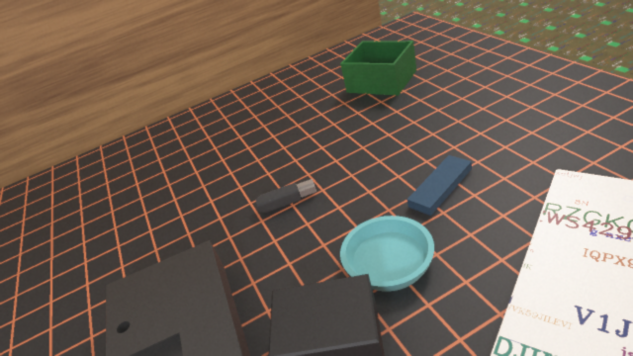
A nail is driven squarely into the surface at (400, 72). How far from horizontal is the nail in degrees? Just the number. 1
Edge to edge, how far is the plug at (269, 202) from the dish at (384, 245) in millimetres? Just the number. 70
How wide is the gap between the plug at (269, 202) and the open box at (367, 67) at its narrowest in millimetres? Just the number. 166
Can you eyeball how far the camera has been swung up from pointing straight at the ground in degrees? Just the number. 53
